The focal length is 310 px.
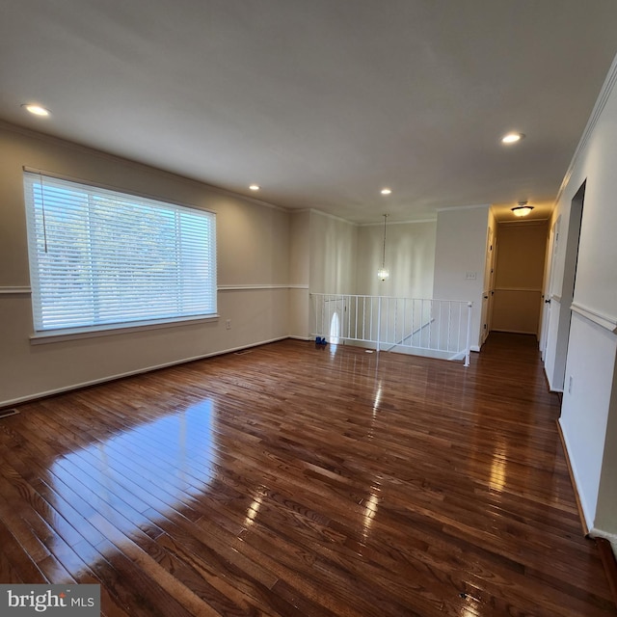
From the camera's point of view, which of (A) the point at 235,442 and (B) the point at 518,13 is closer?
(B) the point at 518,13

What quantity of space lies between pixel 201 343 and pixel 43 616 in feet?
11.5

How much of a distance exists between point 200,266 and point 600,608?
14.9 ft

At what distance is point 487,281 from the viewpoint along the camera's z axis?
5633 millimetres

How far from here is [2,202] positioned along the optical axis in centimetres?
269

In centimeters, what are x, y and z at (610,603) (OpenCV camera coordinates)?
(114, 111, 119)

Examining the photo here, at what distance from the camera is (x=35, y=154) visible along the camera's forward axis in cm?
285

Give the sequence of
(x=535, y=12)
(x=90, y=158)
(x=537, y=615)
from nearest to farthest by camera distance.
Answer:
(x=537, y=615), (x=535, y=12), (x=90, y=158)

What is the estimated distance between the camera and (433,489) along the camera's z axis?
1.83 meters

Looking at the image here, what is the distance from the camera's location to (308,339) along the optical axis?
6062 millimetres

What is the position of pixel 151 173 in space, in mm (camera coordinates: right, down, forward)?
(-1862, -1610, 3742)

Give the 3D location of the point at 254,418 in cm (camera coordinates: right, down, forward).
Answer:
(-47, 94, 269)

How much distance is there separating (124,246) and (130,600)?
3.31m

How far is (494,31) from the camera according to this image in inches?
61.7

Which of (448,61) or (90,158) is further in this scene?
(90,158)

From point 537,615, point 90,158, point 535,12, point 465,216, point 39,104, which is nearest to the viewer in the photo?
point 537,615

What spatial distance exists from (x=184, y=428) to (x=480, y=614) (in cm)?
214

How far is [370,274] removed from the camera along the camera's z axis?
25.5 feet

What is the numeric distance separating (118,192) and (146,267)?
862mm

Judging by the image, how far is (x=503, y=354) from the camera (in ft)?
16.8

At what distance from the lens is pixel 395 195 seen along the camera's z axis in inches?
191

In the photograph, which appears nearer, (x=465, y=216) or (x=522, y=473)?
(x=522, y=473)

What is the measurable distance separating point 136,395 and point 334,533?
2536mm
